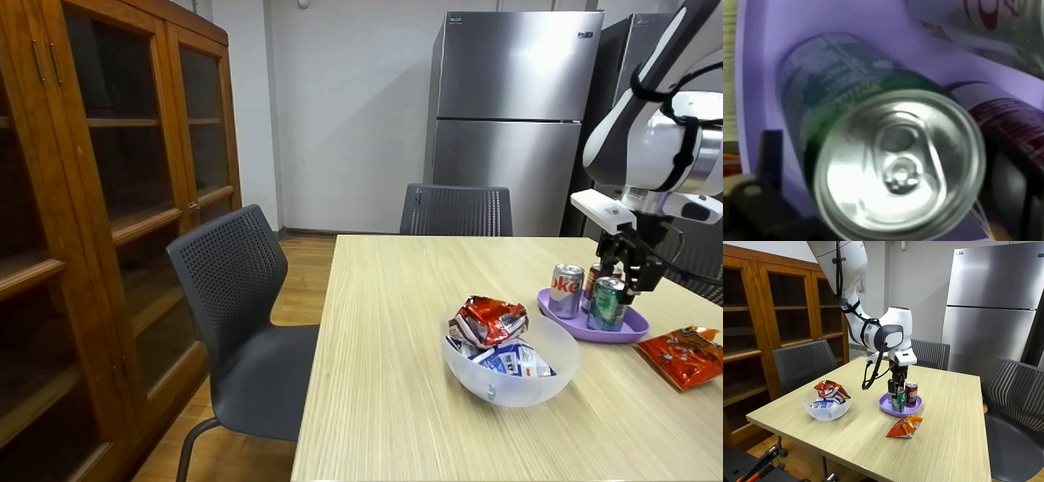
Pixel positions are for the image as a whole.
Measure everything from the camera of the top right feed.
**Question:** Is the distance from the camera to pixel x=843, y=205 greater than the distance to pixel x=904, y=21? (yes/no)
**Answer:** No.

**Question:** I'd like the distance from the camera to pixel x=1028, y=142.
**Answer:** Approximately 20.4 cm.

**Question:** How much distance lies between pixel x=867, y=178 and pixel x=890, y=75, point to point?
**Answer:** Approximately 3.5 cm.

